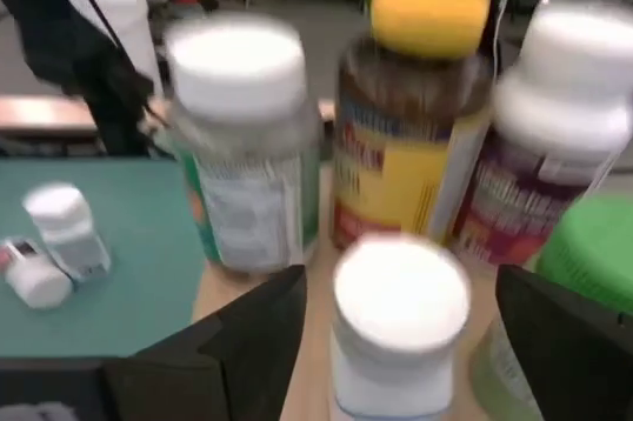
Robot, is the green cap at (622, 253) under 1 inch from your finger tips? no
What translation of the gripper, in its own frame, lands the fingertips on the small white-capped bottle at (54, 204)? left: 10.7 inches, down: 1.9 inches, forward: 8.0 inches
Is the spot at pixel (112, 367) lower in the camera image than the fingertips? yes
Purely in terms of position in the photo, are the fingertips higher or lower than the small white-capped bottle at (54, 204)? lower
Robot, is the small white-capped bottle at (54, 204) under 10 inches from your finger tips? no
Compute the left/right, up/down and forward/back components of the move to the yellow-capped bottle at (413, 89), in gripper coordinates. right: 0.3 inches, up: 1.9 inches, forward: 2.4 inches
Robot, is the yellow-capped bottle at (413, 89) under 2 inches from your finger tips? no
